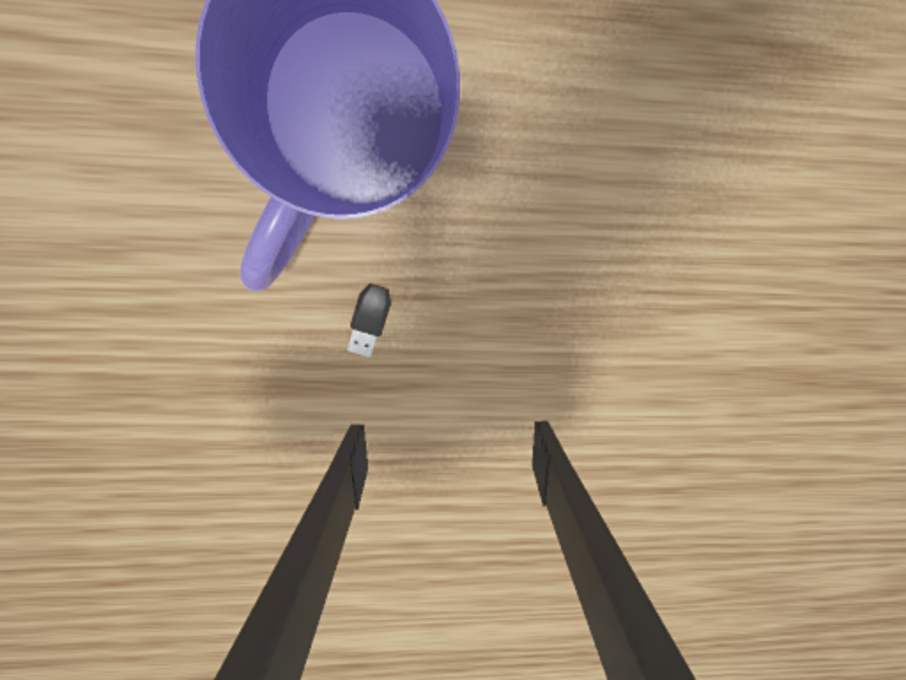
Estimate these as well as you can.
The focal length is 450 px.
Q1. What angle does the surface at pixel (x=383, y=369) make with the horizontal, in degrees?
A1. roughly 0 deg

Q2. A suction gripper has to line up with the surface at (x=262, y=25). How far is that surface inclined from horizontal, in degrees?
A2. roughly 90 deg

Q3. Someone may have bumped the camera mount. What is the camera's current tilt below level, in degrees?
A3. roughly 70 deg

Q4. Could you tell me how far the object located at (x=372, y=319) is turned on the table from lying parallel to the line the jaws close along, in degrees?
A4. roughly 70 deg

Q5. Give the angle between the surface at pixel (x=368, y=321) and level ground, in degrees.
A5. roughly 1 deg

